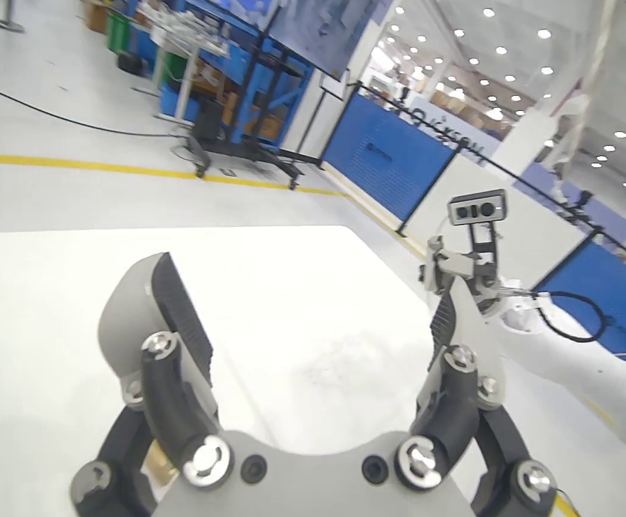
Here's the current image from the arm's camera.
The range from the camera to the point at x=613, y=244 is 7.5 feet.
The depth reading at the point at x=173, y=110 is 9.1 feet.
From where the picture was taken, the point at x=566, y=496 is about 4.8 feet away.
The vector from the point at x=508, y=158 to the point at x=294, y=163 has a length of 14.0 feet.
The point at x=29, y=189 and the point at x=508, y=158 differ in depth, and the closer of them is the point at x=29, y=189.
